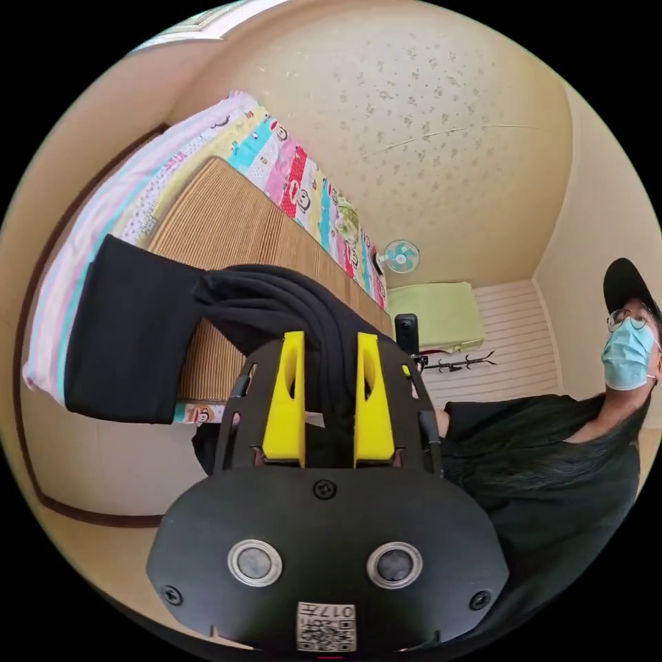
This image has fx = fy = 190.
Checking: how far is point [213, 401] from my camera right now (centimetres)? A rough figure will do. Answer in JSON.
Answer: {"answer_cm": 38}
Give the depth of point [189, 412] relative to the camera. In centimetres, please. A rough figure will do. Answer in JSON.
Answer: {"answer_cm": 33}
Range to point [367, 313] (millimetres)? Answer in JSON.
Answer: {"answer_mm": 1395}
